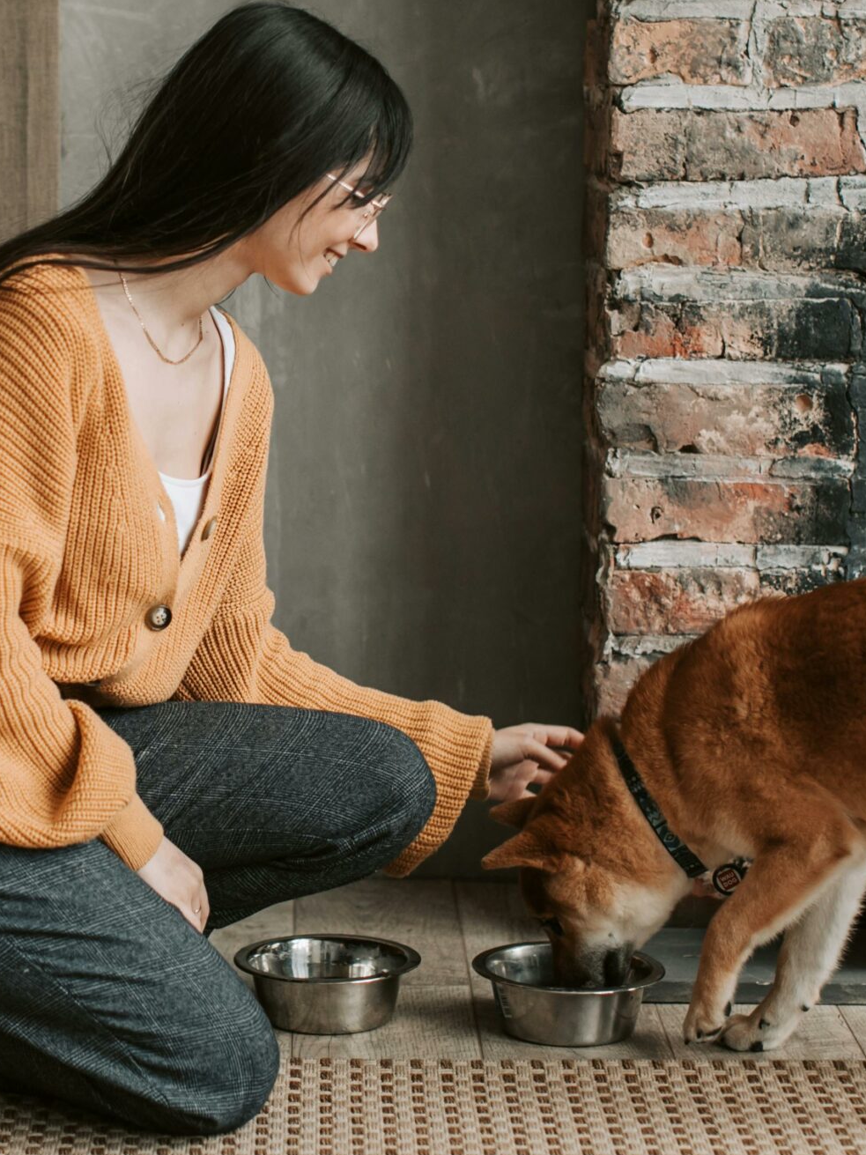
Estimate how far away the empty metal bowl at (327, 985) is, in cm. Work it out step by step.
Endpoints: (234, 962), (420, 962)
True size ≈ 19.6 cm
Apparent size = 420 − 234 = 186 px
Focal length ≈ 1860 px
Distance from the camera = focal length × true size / apparent size = 1860 × 19.6 / 186 = 196.0 cm
